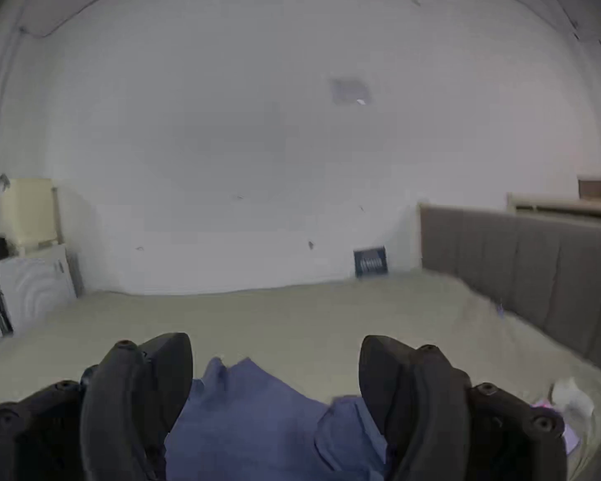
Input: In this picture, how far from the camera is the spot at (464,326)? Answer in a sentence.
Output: The spot at (464,326) lies at roughly 55.9 cm from the camera.
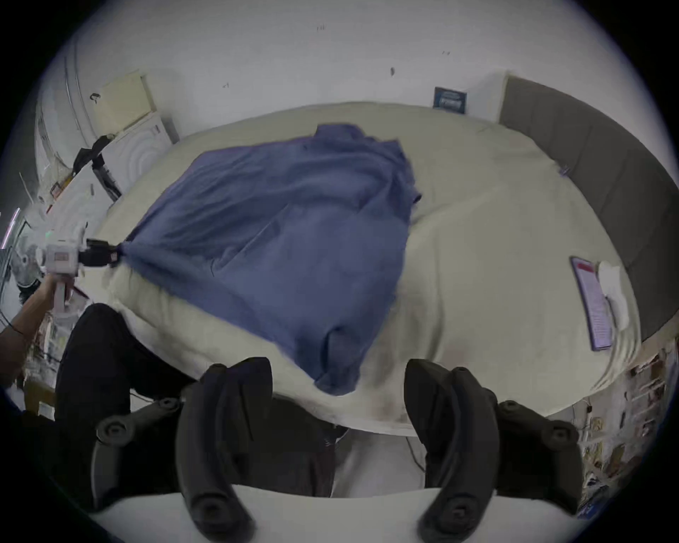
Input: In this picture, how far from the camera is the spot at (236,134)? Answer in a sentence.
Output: The spot at (236,134) lies at roughly 57.3 cm from the camera.
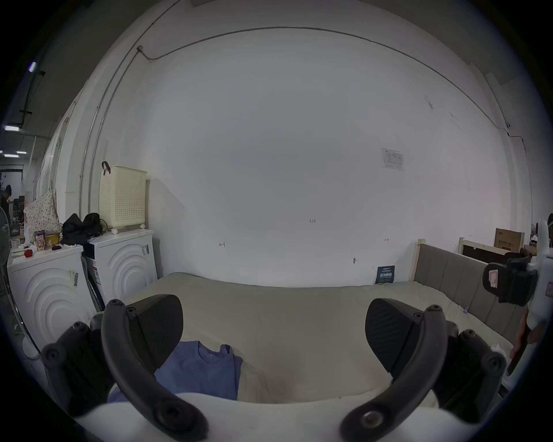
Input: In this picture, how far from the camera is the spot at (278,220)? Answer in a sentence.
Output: The spot at (278,220) lies at roughly 110.9 cm from the camera.
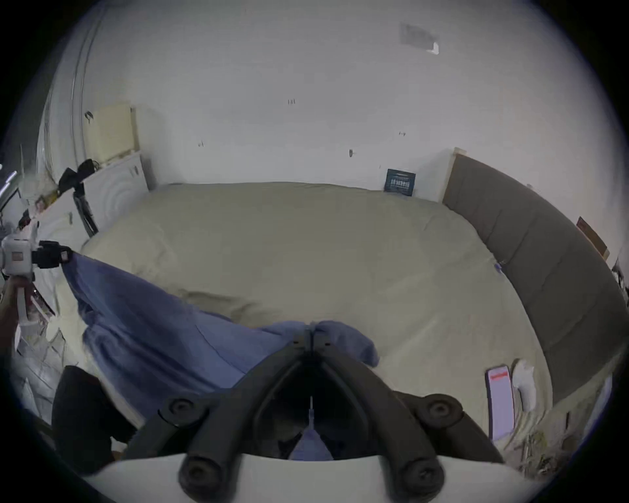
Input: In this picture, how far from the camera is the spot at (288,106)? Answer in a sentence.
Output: The spot at (288,106) lies at roughly 79.9 cm from the camera.
